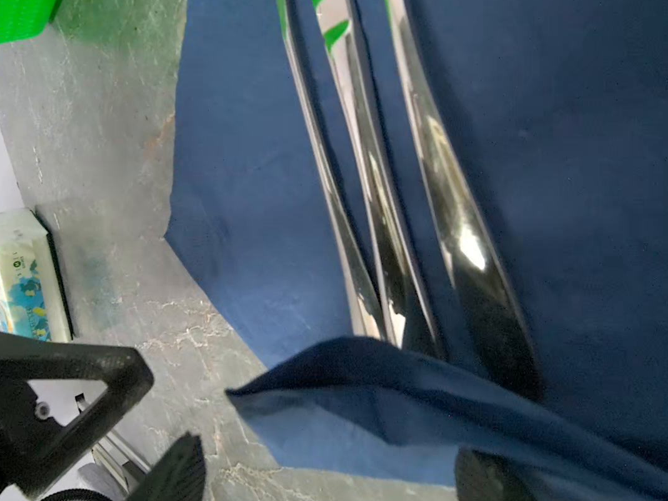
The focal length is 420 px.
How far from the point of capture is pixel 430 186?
9.7 cm

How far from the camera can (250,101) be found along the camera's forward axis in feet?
0.46

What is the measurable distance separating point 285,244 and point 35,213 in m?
0.49

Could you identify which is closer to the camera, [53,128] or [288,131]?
[288,131]

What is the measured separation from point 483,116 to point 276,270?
0.10 m

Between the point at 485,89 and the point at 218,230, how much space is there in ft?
0.42

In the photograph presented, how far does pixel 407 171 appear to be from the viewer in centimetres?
10.6

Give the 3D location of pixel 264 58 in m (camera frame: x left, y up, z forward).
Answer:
(0.022, 0.057, 0.128)

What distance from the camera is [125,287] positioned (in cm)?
31.6

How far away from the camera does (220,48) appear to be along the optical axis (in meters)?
0.14

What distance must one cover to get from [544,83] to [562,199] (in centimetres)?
2.1

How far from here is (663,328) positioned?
7.8 cm

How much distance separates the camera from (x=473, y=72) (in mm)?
87

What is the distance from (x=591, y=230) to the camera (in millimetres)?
81

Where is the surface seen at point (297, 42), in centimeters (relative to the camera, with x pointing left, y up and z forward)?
(1.1, 5.7, 11.8)

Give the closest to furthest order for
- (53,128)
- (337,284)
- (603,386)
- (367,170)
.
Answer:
(603,386) < (367,170) < (337,284) < (53,128)

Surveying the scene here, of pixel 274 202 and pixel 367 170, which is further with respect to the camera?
pixel 274 202
